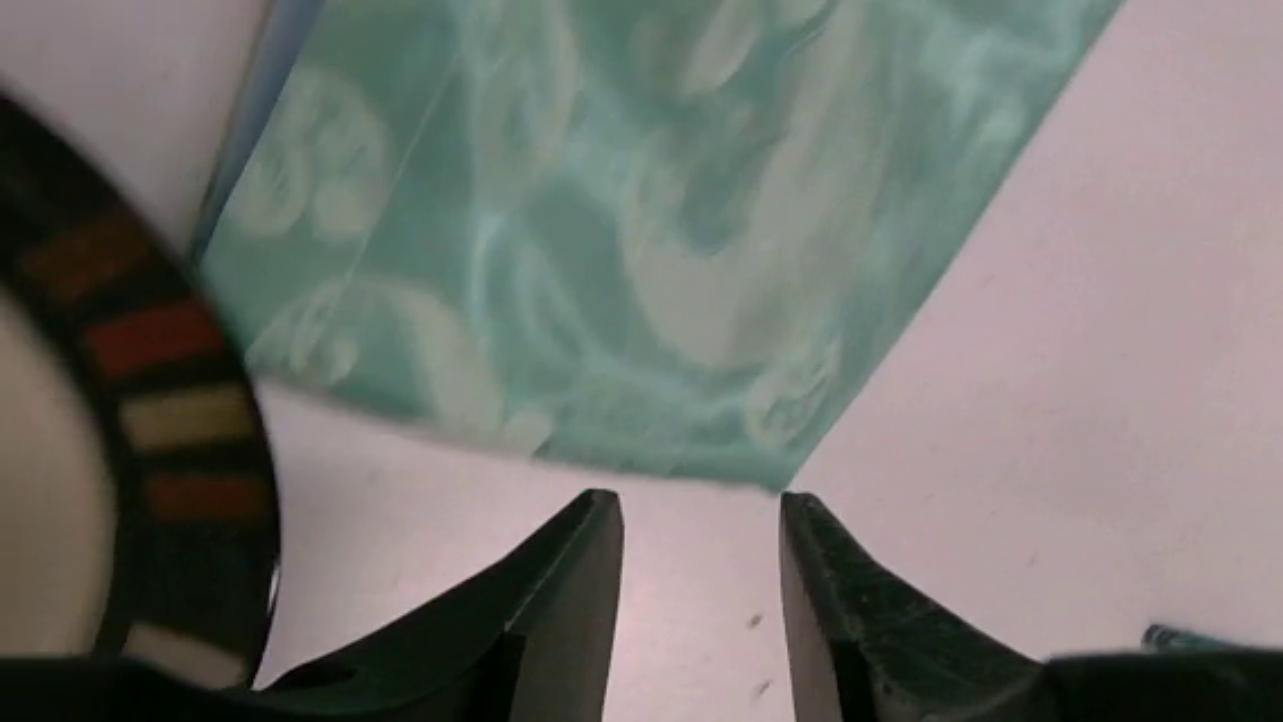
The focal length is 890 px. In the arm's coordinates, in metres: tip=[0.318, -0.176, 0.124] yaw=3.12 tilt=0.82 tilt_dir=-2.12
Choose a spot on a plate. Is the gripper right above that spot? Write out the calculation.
Plate: pixel (139, 478)
Where the gripper would land: (529, 403)
Error right in the image ~ -0.090 m
Error up in the image ~ -0.006 m
Image right, in the arm's axes = (cos(yaw), sin(yaw)) = (cos(3.12), sin(3.12)) = (-1.000, 0.022)
Image up, in the arm's axes = (-sin(yaw), cos(yaw)) = (-0.022, -1.000)
Move = error right * image right + error up * image up = -0.090 * (-1.000, 0.022) + (-0.006) * (-0.022, -1.000) = (0.090, 0.004) m
Goal = tip + move = (0.318, -0.176) + (0.090, 0.004) = (0.408, -0.172) m
Length of the move = sqrt(0.090**2 + 0.004**2) = 0.090 m
Lined up (within 0.02 m)? 0.090 >= 0.02, so no
